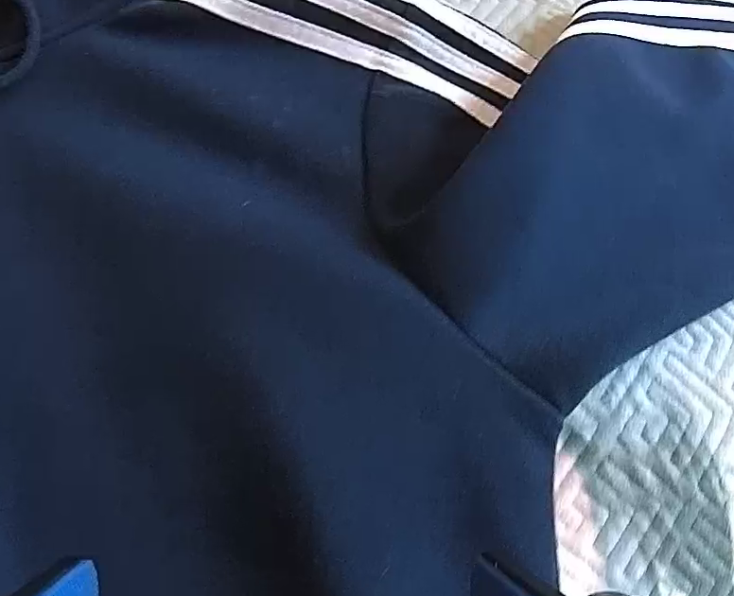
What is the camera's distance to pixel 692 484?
0.25 m

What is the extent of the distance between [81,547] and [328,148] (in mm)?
178

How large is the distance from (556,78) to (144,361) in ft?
0.67

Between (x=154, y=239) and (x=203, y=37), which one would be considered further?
(x=203, y=37)

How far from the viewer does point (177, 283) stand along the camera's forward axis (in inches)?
9.63

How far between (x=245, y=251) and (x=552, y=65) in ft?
0.51

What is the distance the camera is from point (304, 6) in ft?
1.01

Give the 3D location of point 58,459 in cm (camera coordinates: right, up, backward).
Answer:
(-10.4, -5.3, -21.6)

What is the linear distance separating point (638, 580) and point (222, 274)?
0.19m

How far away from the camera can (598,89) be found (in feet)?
0.95

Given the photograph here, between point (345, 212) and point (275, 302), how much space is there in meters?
0.05

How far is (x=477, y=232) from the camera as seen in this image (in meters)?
0.25

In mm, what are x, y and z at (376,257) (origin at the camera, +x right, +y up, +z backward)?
(4, 15, -257)

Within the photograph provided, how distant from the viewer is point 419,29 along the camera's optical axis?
31.4cm

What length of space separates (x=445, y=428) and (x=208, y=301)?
0.09m

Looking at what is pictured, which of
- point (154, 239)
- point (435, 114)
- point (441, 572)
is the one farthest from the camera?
point (435, 114)

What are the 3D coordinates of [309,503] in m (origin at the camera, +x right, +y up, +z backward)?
(-0.018, -0.065, -0.215)

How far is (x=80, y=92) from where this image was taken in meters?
0.28

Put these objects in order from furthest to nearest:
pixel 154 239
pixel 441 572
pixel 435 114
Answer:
pixel 435 114 > pixel 154 239 > pixel 441 572

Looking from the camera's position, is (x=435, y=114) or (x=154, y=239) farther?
(x=435, y=114)

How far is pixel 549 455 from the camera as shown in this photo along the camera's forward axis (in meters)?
0.23

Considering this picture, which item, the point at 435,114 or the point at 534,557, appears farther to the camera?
the point at 435,114

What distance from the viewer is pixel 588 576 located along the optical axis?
22.8 centimetres
